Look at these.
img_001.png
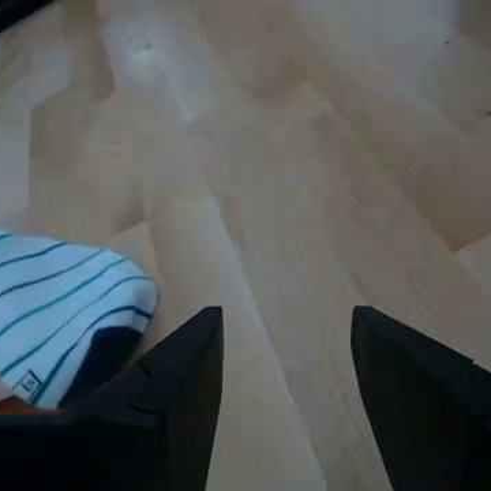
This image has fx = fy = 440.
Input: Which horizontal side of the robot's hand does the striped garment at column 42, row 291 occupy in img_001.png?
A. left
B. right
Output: A
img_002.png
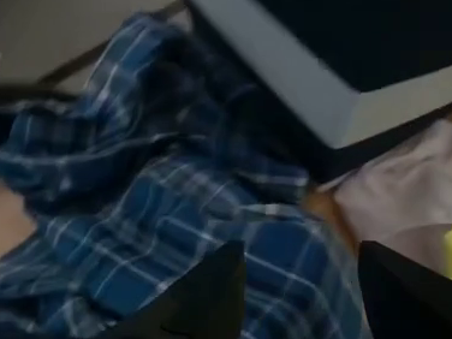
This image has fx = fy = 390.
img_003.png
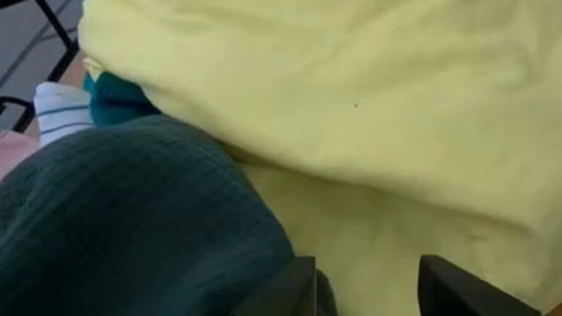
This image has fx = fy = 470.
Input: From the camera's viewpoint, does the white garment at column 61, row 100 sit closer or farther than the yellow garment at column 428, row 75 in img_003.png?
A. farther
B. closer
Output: A
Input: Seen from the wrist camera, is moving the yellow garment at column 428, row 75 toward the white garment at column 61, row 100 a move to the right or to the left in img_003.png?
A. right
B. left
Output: B
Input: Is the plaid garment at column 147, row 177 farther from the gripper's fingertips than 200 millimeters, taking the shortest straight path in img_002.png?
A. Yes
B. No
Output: B
